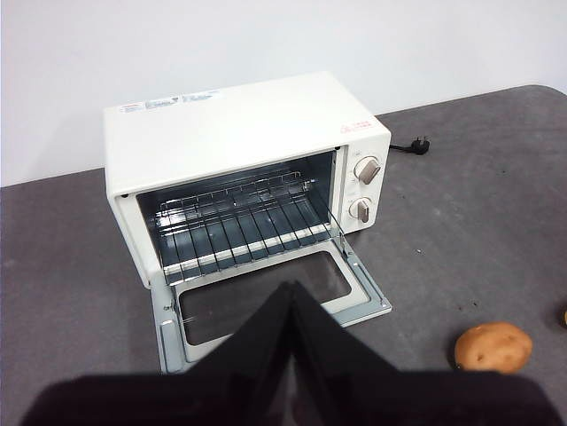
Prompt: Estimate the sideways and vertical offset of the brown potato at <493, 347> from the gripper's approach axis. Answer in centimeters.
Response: 23.3 right; 23.6 down

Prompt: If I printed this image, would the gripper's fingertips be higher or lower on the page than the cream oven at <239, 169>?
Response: lower

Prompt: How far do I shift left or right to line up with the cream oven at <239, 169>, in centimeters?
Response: 6.2 left

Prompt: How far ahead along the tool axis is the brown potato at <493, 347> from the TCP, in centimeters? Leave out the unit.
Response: 27.7

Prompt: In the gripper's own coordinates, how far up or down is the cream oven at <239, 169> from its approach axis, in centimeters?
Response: 4.9 down

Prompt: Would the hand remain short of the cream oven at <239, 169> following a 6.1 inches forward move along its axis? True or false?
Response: true

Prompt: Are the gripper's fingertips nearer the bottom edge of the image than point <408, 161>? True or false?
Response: true

